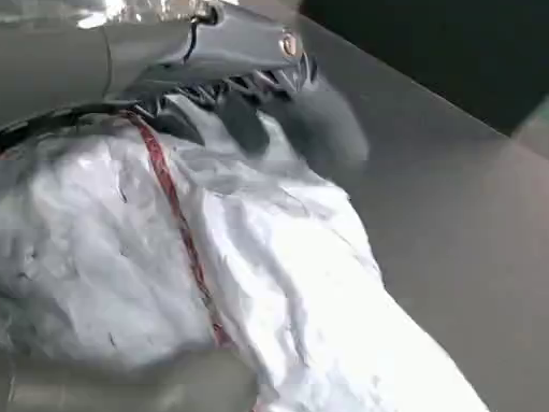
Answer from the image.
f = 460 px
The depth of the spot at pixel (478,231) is 20.1 cm.
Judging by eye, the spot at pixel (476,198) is 21.6 cm from the camera.
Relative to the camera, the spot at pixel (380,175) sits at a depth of 20.4 cm.
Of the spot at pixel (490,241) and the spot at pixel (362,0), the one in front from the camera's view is the spot at pixel (490,241).
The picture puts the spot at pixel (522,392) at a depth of 15.3 cm.
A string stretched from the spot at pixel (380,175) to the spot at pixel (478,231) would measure 4.8 cm.
